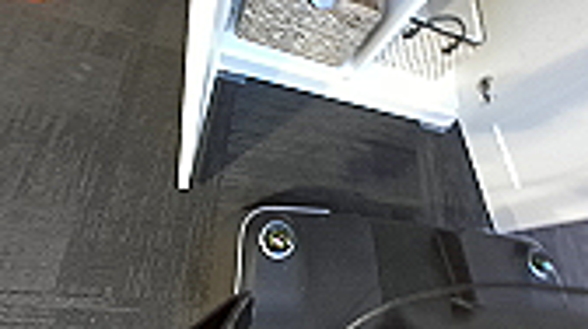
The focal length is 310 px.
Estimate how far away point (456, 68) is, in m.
1.066
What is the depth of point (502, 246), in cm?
62.7
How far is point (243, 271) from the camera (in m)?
0.437
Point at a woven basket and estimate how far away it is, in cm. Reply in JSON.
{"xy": [320, 33], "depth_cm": 78.3}
